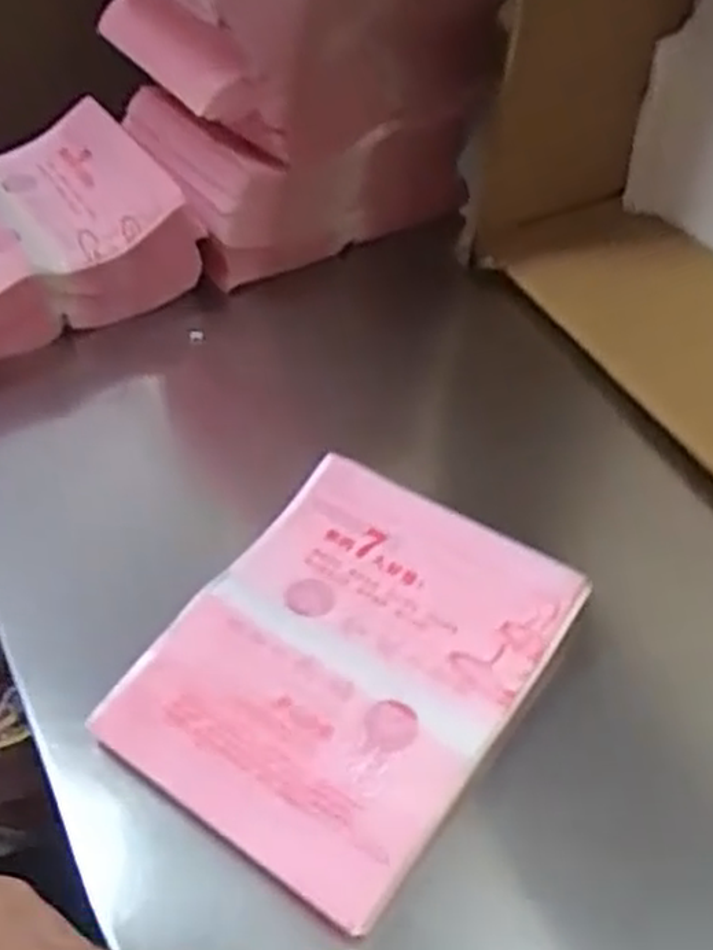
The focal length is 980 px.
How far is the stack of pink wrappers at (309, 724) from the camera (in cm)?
37.7
